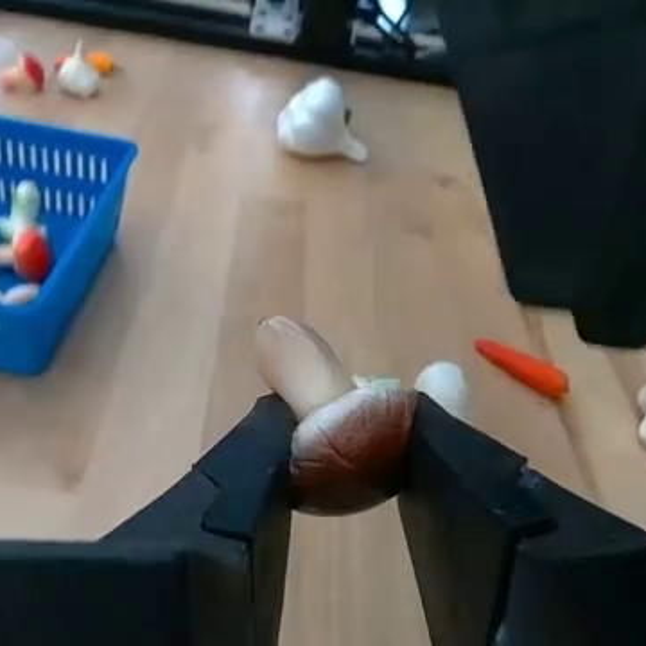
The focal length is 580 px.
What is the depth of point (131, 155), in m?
0.327
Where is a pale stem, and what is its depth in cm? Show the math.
Location: (302, 361)
Edges: (267, 382), (325, 341)
Size in pixels = √((325 - 267)² + (382 - 341)²) = 71 px
Physical size ≈ 1.3 cm
Distance = focal length · physical size / size in pixels = 580 · 1.3 / 71 = 10.6 cm
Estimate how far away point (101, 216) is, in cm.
29.7
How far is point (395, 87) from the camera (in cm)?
61.9
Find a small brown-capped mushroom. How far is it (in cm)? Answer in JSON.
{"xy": [340, 451], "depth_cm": 8.8}
